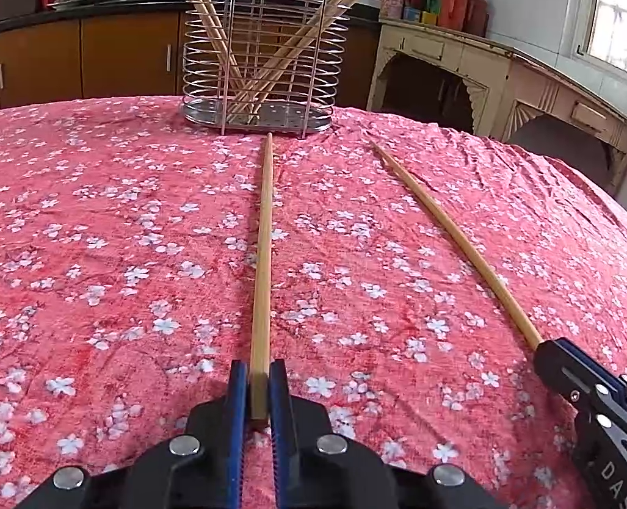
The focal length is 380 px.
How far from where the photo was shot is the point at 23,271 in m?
0.140

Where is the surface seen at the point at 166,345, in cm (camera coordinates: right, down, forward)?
(-5.5, 3.4, 13.1)

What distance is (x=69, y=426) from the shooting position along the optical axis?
9.3 cm

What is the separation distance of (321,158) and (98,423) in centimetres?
25.8

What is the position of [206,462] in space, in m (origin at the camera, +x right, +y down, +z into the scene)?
(-0.020, 0.041, 0.064)

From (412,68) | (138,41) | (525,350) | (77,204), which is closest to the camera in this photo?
(525,350)

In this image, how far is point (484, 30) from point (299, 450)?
2.225 metres

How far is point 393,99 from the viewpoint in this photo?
57.80 inches

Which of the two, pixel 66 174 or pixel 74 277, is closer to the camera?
pixel 74 277

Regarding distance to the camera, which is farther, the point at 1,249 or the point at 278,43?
the point at 278,43

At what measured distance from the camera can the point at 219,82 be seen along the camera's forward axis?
306 mm

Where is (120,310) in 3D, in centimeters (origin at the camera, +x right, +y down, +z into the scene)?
(-7.8, 2.3, 13.8)

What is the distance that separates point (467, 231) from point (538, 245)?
78mm

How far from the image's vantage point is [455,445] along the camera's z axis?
122 mm

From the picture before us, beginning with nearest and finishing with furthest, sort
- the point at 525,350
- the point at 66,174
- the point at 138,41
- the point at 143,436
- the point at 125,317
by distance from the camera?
the point at 143,436 → the point at 125,317 → the point at 525,350 → the point at 66,174 → the point at 138,41

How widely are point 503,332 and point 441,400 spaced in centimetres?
6.7

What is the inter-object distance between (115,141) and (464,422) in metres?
0.311

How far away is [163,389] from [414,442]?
91 mm

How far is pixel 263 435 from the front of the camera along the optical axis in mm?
112

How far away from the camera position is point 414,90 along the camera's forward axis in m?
1.488

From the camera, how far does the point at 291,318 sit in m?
0.156

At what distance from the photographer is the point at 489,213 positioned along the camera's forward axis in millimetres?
295
